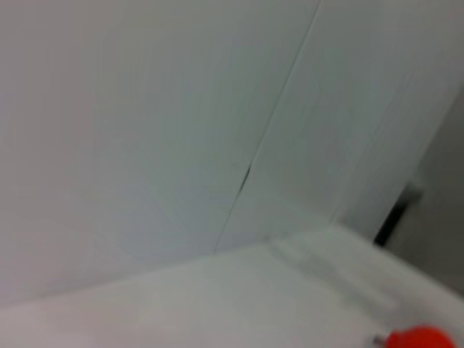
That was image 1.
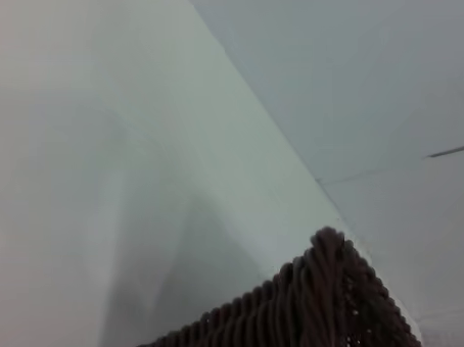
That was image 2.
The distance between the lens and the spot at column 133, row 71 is 34.5 centimetres.
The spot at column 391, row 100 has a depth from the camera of 53.4 centimetres.
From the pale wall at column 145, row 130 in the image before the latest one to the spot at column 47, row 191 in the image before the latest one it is 10.8 centimetres.
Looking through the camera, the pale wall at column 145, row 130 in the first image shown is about 44.7 centimetres away.
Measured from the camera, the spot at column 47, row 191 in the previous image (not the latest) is 40.6 centimetres away.
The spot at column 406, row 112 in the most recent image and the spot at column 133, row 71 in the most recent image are 28.7 centimetres apart.
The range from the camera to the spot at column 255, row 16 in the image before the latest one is 47.1 centimetres.
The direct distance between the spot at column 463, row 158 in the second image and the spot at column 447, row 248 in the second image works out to 16.0 centimetres.
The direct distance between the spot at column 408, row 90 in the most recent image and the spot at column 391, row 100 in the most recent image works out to 1.7 centimetres.
